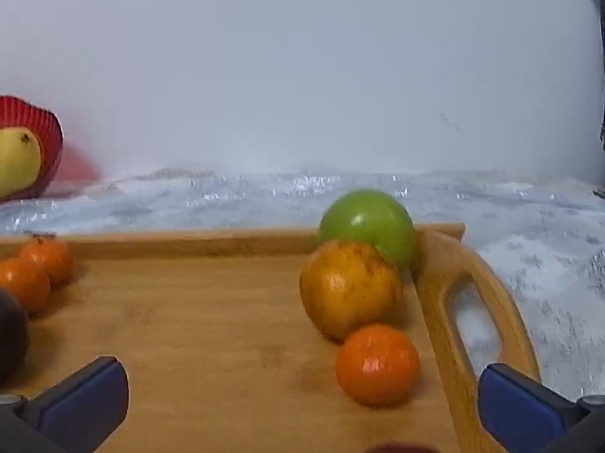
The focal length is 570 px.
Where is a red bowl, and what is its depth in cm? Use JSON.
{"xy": [51, 131], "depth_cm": 62.0}
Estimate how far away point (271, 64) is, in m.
0.680
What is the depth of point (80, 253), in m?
0.391
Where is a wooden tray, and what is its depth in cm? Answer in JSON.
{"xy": [199, 350], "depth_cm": 28.7}
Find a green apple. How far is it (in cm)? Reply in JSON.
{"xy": [367, 222], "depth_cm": 31.5}
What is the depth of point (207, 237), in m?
0.387
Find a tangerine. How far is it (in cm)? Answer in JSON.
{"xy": [379, 364], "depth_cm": 23.2}
